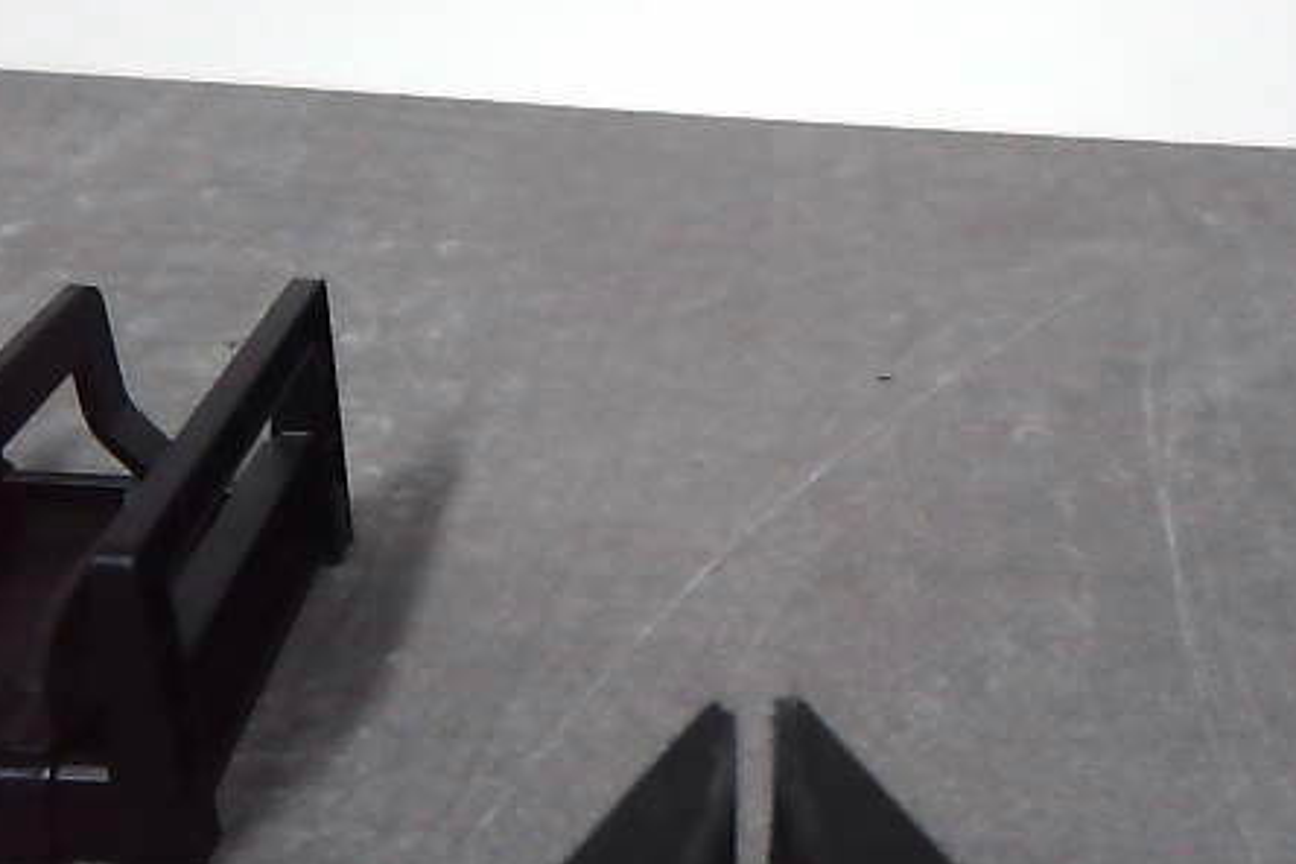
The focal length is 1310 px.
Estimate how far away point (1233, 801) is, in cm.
30.0
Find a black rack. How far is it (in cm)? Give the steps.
Pixel: (36, 652)
Edge pixels: (63, 863), (73, 288)
Size in pixels = √((73 − 63)² + (863 − 288)²) = 575 px
Physical size ≈ 13.0 cm
Distance from the camera = focal length × physical size / size in pixels = 1310 × 13.0 / 575 = 29.6 cm
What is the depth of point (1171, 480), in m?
0.42
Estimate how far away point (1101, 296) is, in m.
0.54
